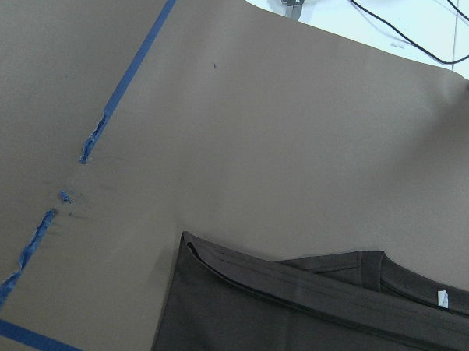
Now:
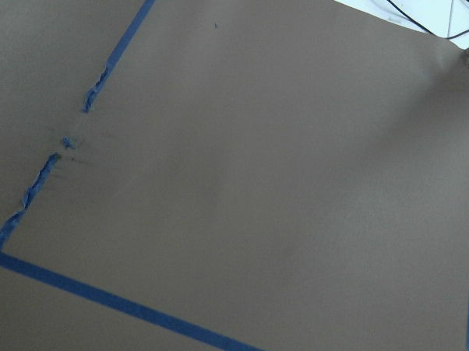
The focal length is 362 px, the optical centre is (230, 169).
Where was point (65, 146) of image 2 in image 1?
[63, 201]
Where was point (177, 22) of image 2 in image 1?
[175, 64]
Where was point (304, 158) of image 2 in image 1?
[308, 203]
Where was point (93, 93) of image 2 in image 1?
[90, 142]
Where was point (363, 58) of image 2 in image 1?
[366, 94]
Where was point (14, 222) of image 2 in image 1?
[10, 285]
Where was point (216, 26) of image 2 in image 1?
[215, 66]
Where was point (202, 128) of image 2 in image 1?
[202, 175]
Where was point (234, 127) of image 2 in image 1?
[235, 173]
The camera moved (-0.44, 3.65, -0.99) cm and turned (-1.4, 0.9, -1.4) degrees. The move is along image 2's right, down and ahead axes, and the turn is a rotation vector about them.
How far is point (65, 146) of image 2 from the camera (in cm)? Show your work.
Same point in image 1: (63, 201)
Lens distortion: small
Without the rotation = (63, 201) rotated by (1.4, -0.9, 1.4) degrees = (56, 188)
Shift in y = 188 - 146 = 42 px
Pixels from centre = 188 - 169 = 19 px
Depth = (focal length * move down - pixels from centre * move ahead) / shift = (362 * 3.65 - 19 * (-0.99)) / 42 = (1321.3 - (-18.81)) / 42 = 1340.11 / 42 = 31.9 cm
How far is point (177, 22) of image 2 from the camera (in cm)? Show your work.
Same point in image 1: (175, 64)
Lens distortion: small
Without the rotation = (175, 64) rotated by (1.4, -0.9, 1.4) degrees = (171, 53)
Shift in y = 53 - 22 = 31 px
Pixels from centre = 53 - 169 = -116 px
Depth = (focal length * move down - pixels from centre * move ahead) / shift = (362 * 3.65 - (-116) * (-0.99)) / 31 = (1321.3 - 114.84) / 31 = 1206.46 / 31 = 38.9 cm
